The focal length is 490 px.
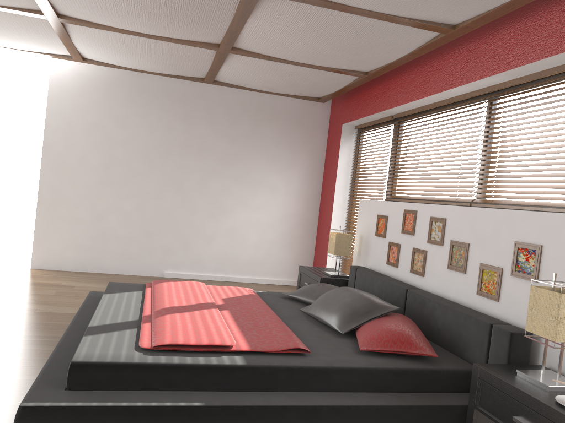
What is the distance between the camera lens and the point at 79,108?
5.66m

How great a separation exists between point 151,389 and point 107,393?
0.62 feet

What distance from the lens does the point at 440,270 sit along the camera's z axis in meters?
3.49

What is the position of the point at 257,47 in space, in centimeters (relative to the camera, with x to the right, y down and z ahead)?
(-21, -138, 411)

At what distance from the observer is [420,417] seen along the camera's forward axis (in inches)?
93.5

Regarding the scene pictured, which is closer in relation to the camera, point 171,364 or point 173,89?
point 171,364

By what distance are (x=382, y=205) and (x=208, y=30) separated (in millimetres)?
2119

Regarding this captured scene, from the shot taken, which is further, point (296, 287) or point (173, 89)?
point (296, 287)

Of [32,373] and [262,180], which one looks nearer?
[32,373]

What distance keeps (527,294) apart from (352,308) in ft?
3.32

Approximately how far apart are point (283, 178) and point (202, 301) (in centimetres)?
322

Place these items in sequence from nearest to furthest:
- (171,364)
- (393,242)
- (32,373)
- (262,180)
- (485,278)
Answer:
(171,364) < (32,373) < (485,278) < (393,242) < (262,180)

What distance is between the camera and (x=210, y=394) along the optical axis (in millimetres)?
2237

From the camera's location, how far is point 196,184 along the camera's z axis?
6.05 m

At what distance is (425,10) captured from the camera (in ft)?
9.80

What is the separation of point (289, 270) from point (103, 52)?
3387 millimetres

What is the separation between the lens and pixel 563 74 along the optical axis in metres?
2.98

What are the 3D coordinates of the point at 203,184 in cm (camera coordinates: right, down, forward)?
(-98, -34, 607)

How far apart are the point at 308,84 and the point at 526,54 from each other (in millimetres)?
2442

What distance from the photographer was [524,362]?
253 cm

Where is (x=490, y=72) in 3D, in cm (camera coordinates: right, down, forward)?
(141, -94, 333)

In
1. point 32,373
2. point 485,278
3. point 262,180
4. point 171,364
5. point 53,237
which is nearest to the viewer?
point 171,364

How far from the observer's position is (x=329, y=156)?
20.7ft
